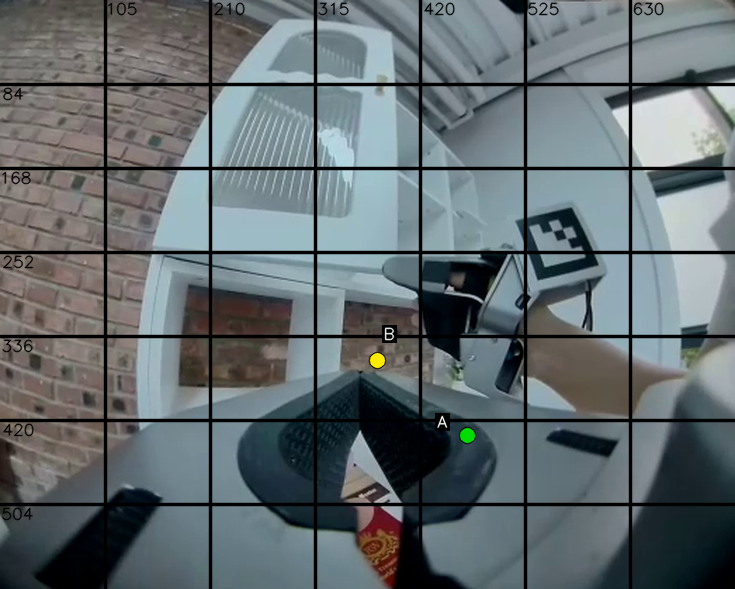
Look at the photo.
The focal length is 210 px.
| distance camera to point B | 82.6cm |
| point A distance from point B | 79.7cm |
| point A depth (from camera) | 5.8cm |
